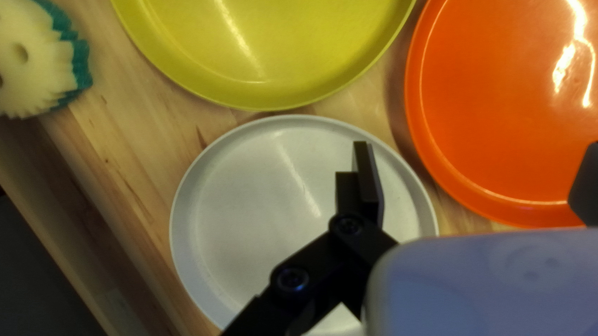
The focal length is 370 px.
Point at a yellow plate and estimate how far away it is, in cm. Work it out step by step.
Location: (262, 33)
Edges: (131, 36), (394, 36)
Span in pixels = 394 - 131 = 263 px
True span: about 20.9 cm
Distance from the camera = focal length * true span / span in pixels = 370 * 20.9 / 263 = 29.4 cm
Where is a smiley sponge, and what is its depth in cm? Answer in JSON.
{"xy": [41, 77], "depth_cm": 29.8}
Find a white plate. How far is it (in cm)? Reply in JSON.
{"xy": [253, 207], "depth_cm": 35.6}
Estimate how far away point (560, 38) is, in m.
0.29
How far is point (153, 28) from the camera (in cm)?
31.0
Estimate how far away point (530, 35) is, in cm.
29.0
